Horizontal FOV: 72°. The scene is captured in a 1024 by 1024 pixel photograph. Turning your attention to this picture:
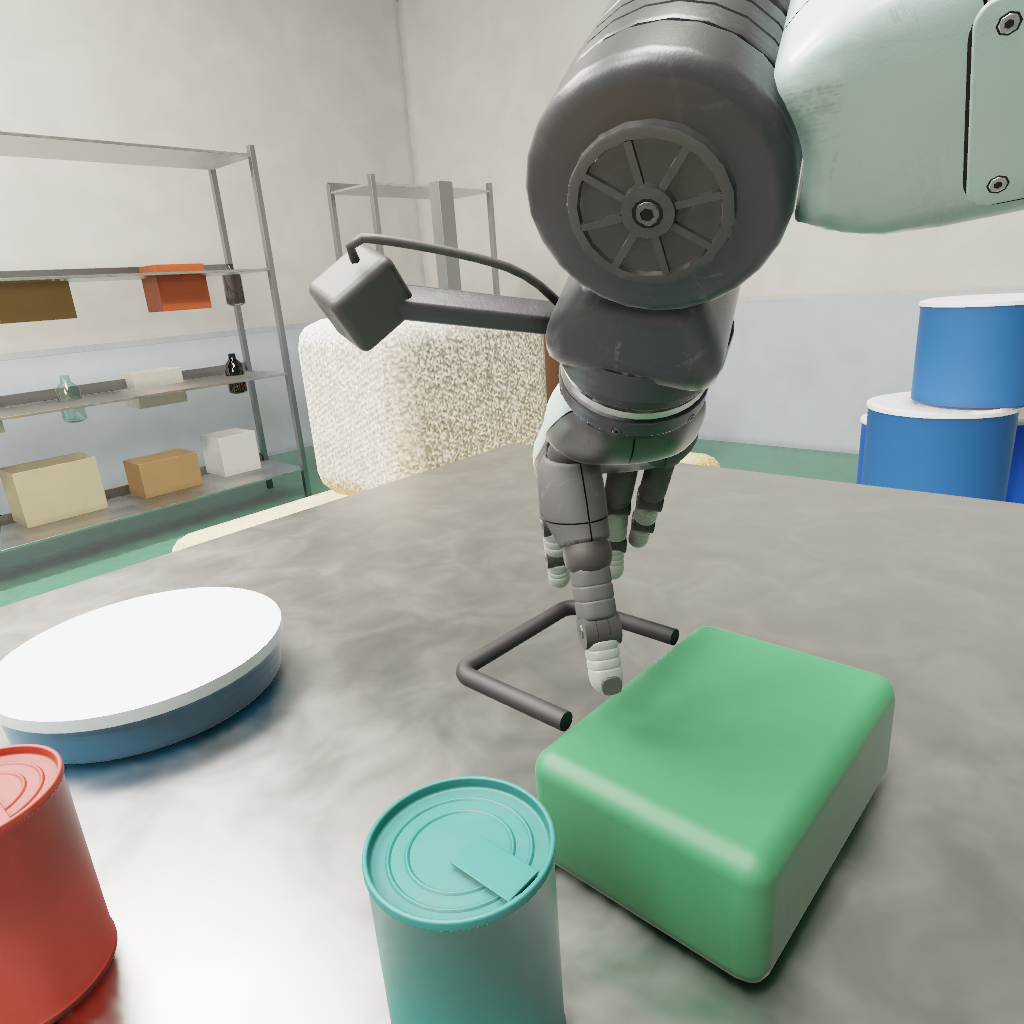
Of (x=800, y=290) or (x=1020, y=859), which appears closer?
(x=1020, y=859)

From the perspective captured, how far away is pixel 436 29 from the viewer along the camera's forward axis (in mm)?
5292

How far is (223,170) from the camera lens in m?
4.67

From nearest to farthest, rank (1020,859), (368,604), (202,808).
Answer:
(1020,859) → (202,808) → (368,604)

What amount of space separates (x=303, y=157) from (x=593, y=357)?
566.8cm

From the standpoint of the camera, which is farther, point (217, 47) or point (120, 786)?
point (217, 47)

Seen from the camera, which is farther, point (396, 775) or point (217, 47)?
point (217, 47)

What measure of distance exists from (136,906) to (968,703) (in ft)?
1.51

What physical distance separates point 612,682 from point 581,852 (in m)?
0.07

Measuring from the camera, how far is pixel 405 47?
5.53 m

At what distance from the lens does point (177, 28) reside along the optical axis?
14.189 feet

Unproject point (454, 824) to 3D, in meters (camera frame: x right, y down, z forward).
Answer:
(-0.019, 0.105, 0.236)

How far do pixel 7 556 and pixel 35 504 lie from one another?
450mm

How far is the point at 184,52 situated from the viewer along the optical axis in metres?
4.38

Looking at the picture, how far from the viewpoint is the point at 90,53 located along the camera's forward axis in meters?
4.00

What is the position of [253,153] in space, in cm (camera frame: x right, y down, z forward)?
(-129.7, -179.9, 351.8)

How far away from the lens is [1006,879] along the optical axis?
301 mm

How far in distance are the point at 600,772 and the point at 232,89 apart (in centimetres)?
554.5

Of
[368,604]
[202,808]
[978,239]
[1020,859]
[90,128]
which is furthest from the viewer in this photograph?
[90,128]

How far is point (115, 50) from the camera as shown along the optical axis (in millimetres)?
4095

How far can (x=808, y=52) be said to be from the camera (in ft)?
0.51

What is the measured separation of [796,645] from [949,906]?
0.715ft

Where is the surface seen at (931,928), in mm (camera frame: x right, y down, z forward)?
(168, 167, 281)
